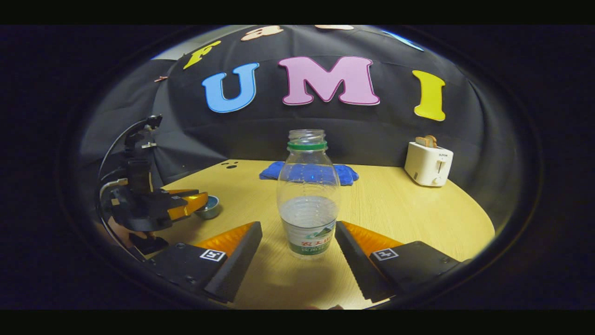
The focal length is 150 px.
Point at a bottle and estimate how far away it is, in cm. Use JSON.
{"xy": [308, 197], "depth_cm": 13.7}
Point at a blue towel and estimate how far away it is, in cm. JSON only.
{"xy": [304, 171], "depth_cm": 13.1}
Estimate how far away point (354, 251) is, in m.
0.091
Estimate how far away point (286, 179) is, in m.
0.141
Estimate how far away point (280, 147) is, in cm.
67.9
